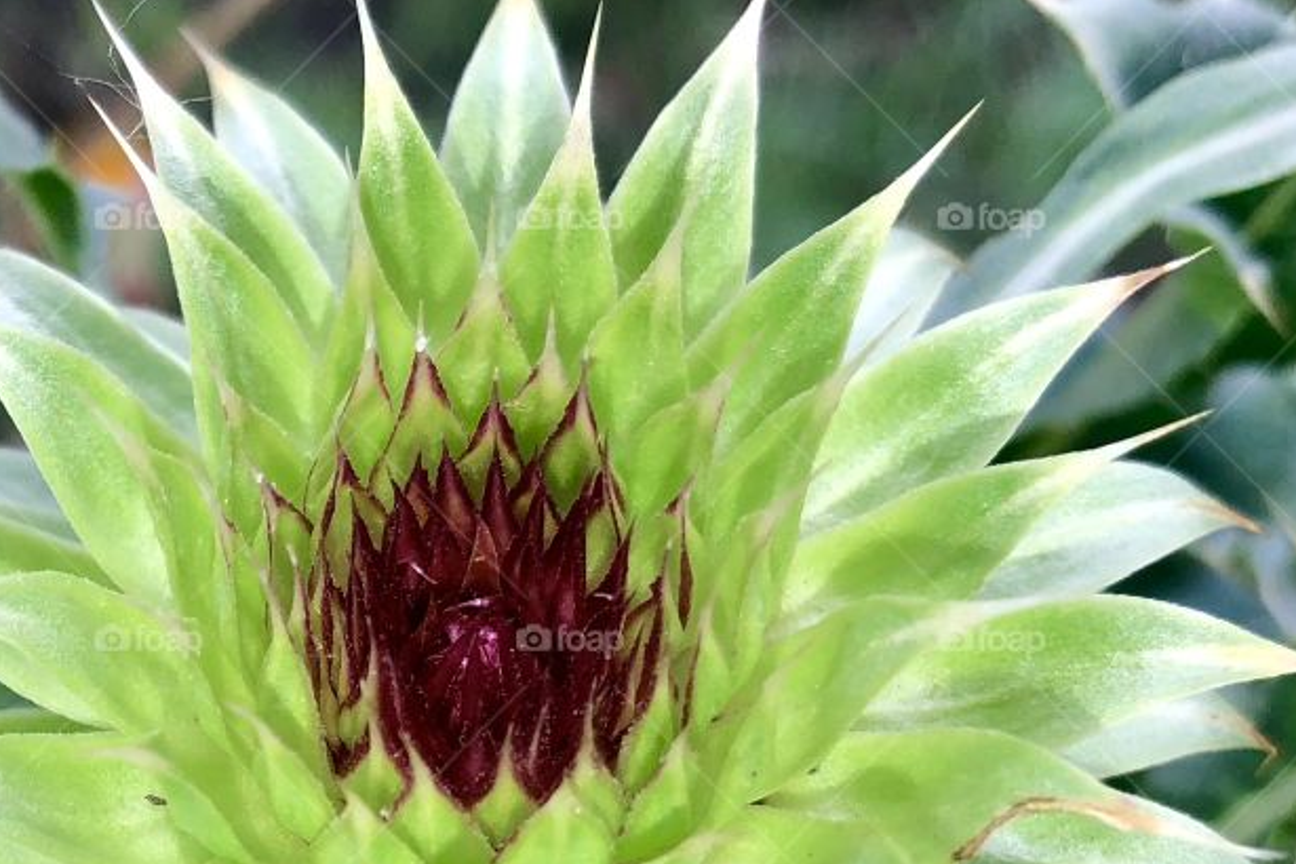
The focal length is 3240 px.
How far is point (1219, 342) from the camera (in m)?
0.17
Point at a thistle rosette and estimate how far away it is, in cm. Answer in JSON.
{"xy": [500, 791], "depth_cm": 12.0}
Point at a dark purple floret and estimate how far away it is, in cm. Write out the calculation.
Pixel: (483, 616)
Edge pixels: (407, 772), (582, 390)
Size in pixels = sqrt((582 - 407)**2 + (772 - 390)**2) = 420 px
Actual size ~ 1.6 cm
Depth = focal length * actual size / size in pixels = 3240 * 1.6 / 420 = 12.3 cm
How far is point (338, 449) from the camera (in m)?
0.13
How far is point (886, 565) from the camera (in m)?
0.13
